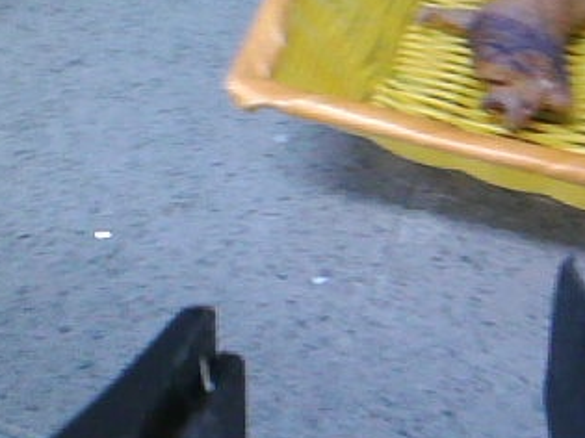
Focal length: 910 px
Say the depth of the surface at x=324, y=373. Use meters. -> Estimated at 0.334 meters.
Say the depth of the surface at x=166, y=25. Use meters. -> About 0.420 meters.
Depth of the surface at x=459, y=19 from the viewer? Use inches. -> It's 14.5 inches away.
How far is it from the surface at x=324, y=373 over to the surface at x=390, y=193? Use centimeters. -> Estimated: 7.7 centimeters.
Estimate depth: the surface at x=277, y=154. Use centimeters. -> About 38.0 centimeters.
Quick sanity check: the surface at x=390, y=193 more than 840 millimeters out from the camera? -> no
